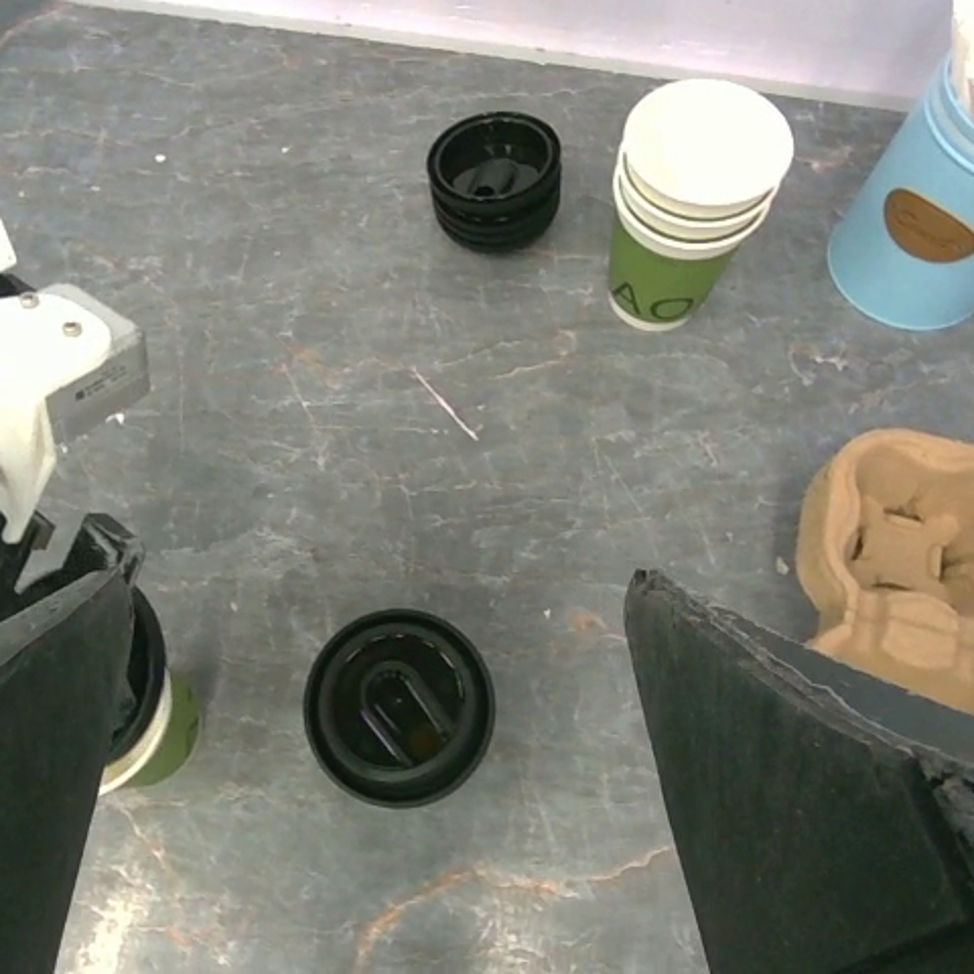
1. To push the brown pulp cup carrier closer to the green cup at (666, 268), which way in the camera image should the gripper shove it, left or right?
left
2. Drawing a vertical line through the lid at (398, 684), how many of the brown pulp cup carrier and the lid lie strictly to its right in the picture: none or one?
one
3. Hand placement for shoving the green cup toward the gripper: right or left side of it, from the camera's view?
right
